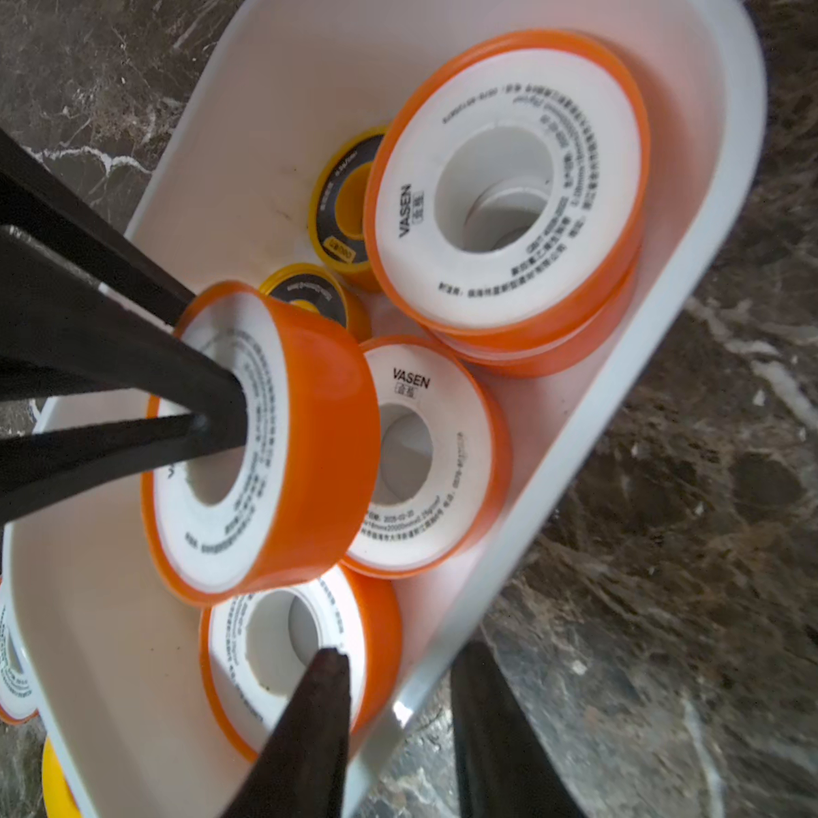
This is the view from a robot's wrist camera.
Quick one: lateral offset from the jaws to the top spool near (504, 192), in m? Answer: right 0.028 m
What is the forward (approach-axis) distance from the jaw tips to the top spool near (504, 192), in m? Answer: 0.075 m
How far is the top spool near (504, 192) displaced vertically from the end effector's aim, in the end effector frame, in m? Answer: up 0.080 m
